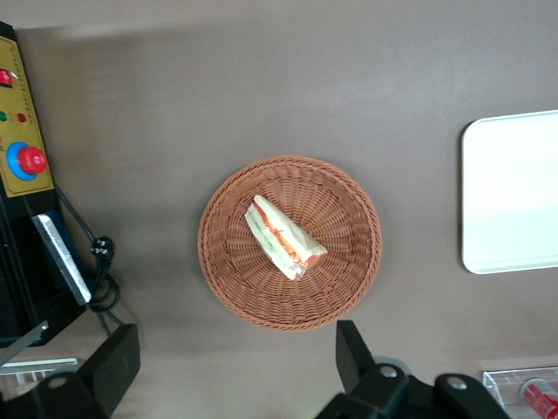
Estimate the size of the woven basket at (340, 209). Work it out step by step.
True span ≈ 29.5 cm
Edge pixels: (197, 243), (381, 243)
Span in pixels = 381 - 197 = 184 px
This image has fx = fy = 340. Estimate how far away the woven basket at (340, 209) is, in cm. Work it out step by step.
Depth = focal length × true span / span in pixels = 340 × 29.5 / 184 = 54.5 cm
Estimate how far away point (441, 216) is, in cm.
58.0
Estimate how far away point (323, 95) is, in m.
0.54
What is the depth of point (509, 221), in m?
0.57
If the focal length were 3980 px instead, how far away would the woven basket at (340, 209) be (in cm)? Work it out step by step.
Depth = focal length × true span / span in pixels = 3980 × 29.5 / 184 = 638.1 cm
